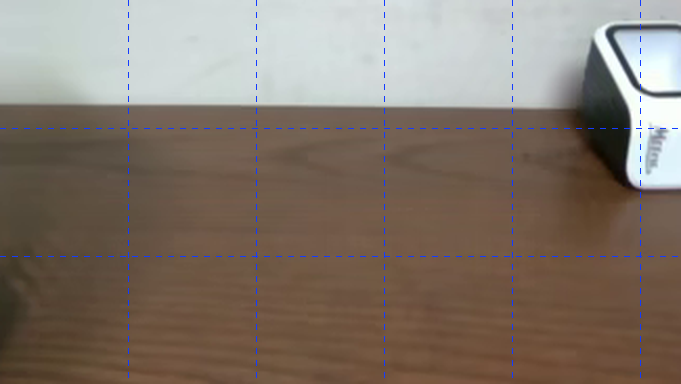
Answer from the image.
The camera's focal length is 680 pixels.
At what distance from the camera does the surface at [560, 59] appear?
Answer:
~59.7 centimeters.
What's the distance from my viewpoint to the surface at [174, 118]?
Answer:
~58.9 centimeters.
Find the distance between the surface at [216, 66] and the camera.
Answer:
~59.7 centimeters.
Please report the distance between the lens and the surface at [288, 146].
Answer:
~54.2 centimeters.
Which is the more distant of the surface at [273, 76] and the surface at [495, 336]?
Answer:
The surface at [273, 76].
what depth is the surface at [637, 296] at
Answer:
~38.6 centimeters.
